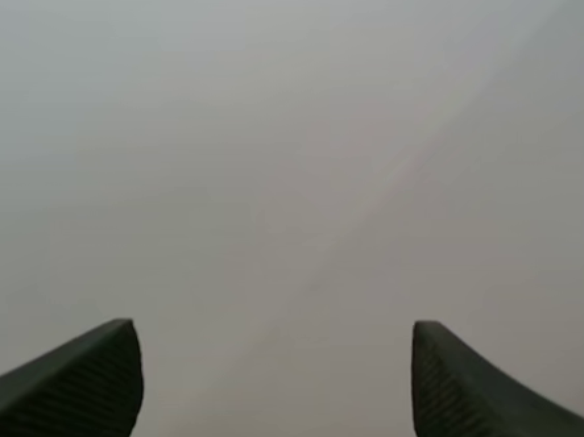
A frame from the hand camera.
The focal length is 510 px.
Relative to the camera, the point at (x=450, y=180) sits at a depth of 38.2 cm.
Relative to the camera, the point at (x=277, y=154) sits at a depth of 37.7 cm.
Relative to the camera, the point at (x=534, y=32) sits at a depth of 34.4 cm.
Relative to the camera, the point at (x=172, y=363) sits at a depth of 44.3 cm.
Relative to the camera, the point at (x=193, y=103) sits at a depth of 36.6 cm.
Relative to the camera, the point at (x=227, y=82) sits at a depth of 36.0 cm.
